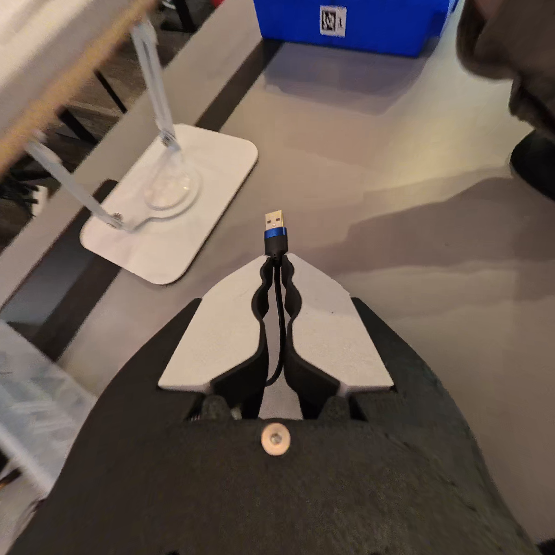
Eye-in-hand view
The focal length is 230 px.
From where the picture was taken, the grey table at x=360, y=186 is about 27.6 cm away.
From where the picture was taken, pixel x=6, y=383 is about 17.6 cm away.
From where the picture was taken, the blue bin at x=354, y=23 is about 33.3 cm away.
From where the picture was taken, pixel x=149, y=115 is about 37.9 cm away.
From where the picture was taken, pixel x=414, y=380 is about 6.4 cm away.
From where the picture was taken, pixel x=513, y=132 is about 27.1 cm away.
